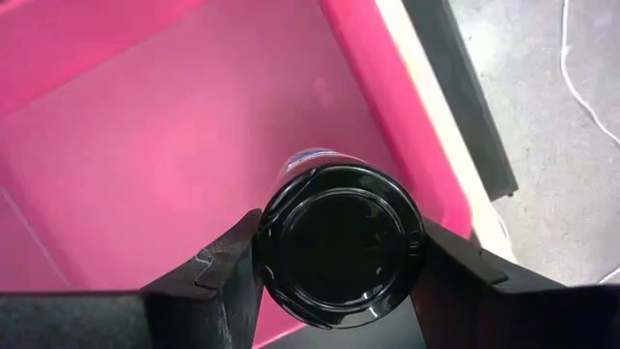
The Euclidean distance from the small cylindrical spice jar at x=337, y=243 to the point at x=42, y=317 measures 63 millimetres.
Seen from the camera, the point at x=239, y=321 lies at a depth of 72 millimetres.
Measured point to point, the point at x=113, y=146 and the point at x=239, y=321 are 180 millimetres apart.
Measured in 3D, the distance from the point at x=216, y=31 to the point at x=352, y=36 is 84 millimetres.
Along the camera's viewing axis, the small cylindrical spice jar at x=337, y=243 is 86 millimetres out.
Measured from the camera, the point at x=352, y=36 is 180 millimetres away.
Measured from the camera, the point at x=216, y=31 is 194 millimetres away.
